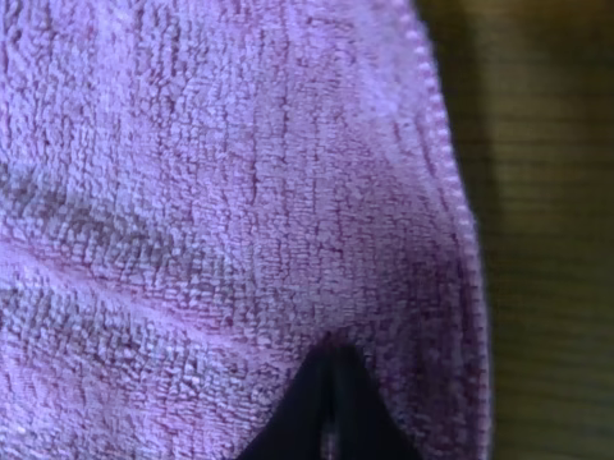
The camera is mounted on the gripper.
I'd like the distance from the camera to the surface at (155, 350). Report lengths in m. Roughly 0.106m from the viewpoint.
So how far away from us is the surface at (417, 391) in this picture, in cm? It's roughly 9.3cm from the lens.
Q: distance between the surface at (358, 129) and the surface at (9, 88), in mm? 94mm or so.
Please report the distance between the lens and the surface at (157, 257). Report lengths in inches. Estimated at 4.1in.
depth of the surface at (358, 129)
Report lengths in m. 0.095m or so.
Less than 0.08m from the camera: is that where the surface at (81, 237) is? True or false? false
